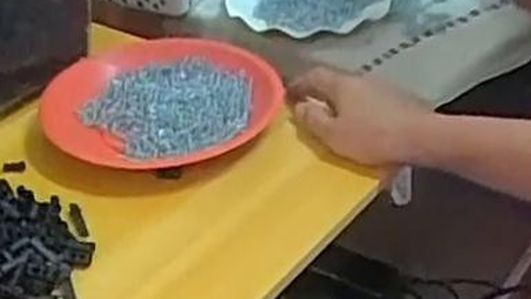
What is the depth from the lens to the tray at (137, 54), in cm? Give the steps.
Edges: (38, 117), (283, 89)
Real span across the line of sight: about 21.1 cm
Span in the image = sqrt((283 - 38)^2 + (117 - 89)^2) = 247 px
Focal length: about 830 px
Distance = focal length * real span / span in the image = 830 * 21.1 / 247 = 70.9 cm
